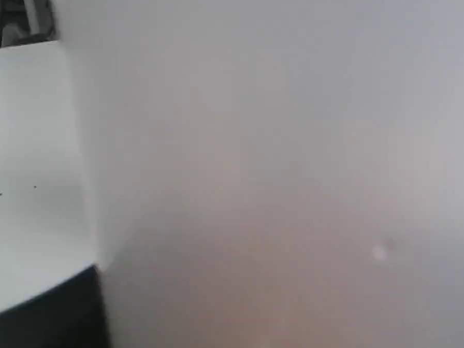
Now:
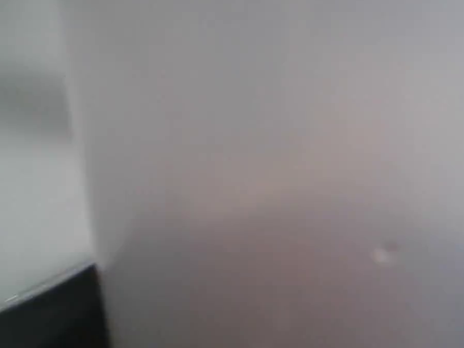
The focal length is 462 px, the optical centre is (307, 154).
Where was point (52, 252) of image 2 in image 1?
out of view
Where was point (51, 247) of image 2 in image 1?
out of view
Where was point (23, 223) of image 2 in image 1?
out of view
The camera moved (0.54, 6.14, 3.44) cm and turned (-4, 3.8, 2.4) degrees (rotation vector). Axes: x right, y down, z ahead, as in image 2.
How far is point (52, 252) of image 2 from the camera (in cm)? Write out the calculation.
Same point in image 1: out of view, so can't triangulate
Depth ≈ 17.9 cm
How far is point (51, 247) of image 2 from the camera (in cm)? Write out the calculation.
Same point in image 1: out of view, so can't triangulate
Depth ≈ 18.1 cm
